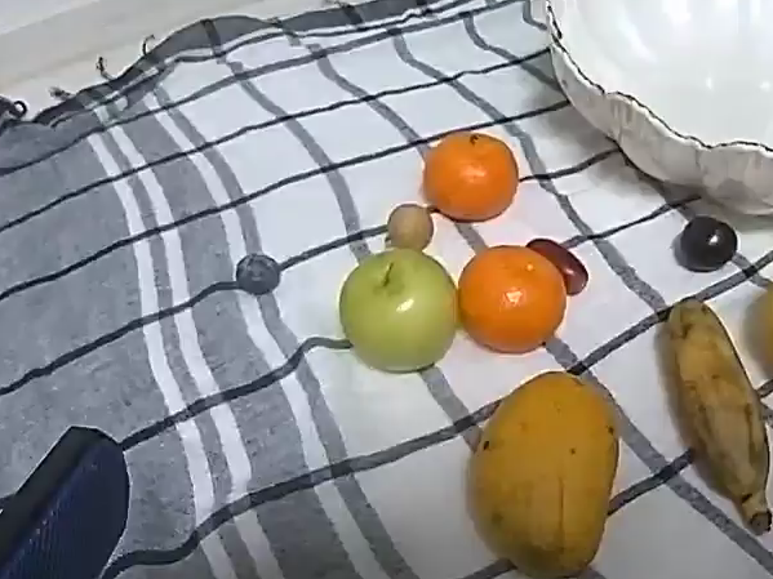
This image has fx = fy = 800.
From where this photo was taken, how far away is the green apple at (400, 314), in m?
about 0.308m
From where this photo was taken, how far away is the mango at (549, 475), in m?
about 0.254m
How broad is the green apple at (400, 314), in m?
about 0.047m
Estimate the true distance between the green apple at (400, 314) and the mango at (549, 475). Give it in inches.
about 3.5in
